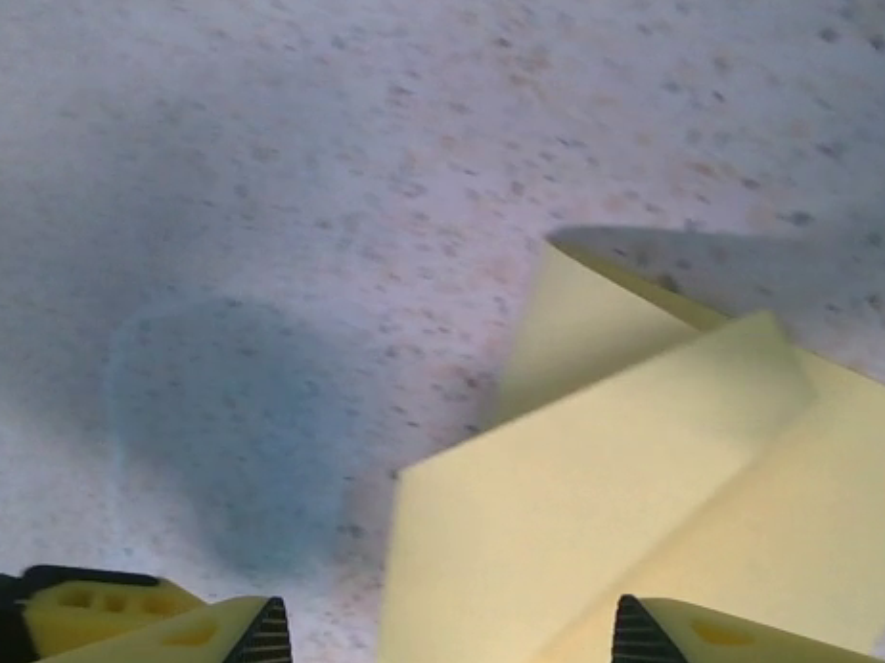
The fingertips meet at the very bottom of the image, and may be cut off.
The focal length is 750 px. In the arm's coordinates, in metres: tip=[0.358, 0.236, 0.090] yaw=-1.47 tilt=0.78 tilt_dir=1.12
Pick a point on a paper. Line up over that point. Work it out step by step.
Paper: at (675, 455)
Where the gripper would land: (691, 505)
Error right in the picture: about -0.003 m
Error up in the picture: about 0.009 m
Picture right, in the arm's axes = (cos(yaw), sin(yaw)) = (cos(-1.47), sin(-1.47)) = (0.101, -0.995)
Picture up, in the arm's axes = (-sin(yaw), cos(yaw)) = (0.995, 0.101)
Move = error right * picture right + error up * picture up = -0.003 * (0.101, -0.995) + 0.009 * (0.995, 0.101) = (0.009, 0.004) m
New position = tip + move = (0.358, 0.236) + (0.009, 0.004) = (0.367, 0.240) m
Distance to move = sqrt(0.009^2 + 0.004^2) = 0.010 m
Lined up before moving (within 0.02 m)? 0.010 < 0.02, so yes
